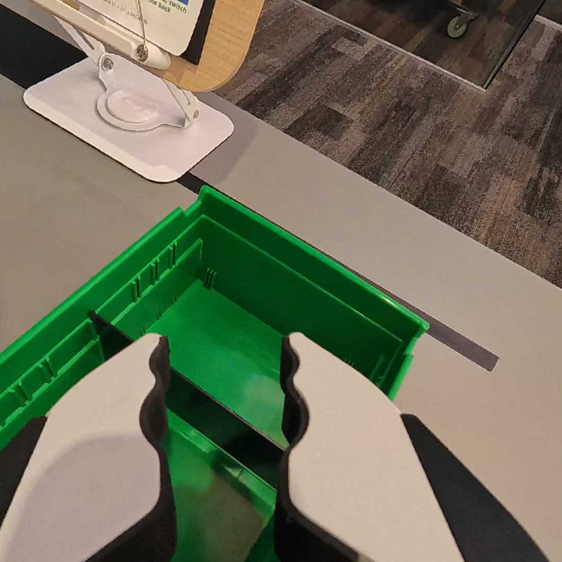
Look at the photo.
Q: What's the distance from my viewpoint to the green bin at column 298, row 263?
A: about 35.7 cm
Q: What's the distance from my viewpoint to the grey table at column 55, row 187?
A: about 45.4 cm
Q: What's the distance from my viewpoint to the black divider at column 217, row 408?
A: about 27.3 cm
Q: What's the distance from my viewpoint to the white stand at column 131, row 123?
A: about 53.6 cm
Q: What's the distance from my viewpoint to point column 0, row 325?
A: about 33.8 cm
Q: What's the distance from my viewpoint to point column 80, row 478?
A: about 6.8 cm
